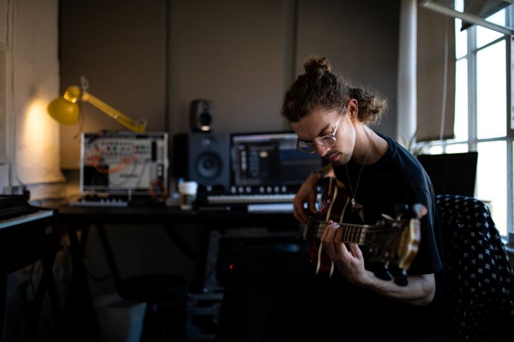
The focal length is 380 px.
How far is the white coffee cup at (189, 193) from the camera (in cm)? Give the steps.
Edge pixels: (187, 181), (187, 210)
True size ≈ 16.3 cm
Size in pixels = 210 - 181 = 29 px
Distance from the camera = focal length × true size / size in pixels = 380 × 16.3 / 29 = 213.6 cm
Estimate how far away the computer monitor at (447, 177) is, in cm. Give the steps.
Edge pixels: (417, 157), (477, 157)
True size ≈ 26.1 cm
Size in pixels = 477 - 417 = 60 px
Distance from the camera = focal length × true size / size in pixels = 380 × 26.1 / 60 = 165.3 cm
